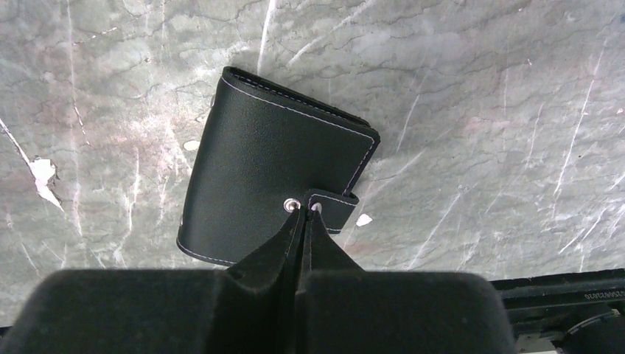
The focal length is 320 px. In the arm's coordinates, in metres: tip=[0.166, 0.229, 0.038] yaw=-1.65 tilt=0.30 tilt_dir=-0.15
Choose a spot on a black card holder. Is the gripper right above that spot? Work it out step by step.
Black card holder: at (287, 149)
Where the gripper would land: (306, 197)
Gap right in the picture ≈ -0.008 m
Gap up in the picture ≈ 0.026 m
Picture right, in the arm's axes = (cos(yaw), sin(yaw)) = (cos(-1.65), sin(-1.65)) = (-0.079, -0.997)
Picture up, in the arm's axes = (-sin(yaw), cos(yaw)) = (0.997, -0.079)
Move = gap right × picture right + gap up × picture up = -0.008 × (-0.079, -0.997) + 0.026 × (0.997, -0.079) = (0.027, 0.006) m
Target = tip + move = (0.166, 0.229) + (0.027, 0.006) = (0.193, 0.235) m
Distance to move = √(0.027² + 0.006²) = 0.028 m
Lined up (within 0.02 m)? 0.028 ≥ 0.02, so no
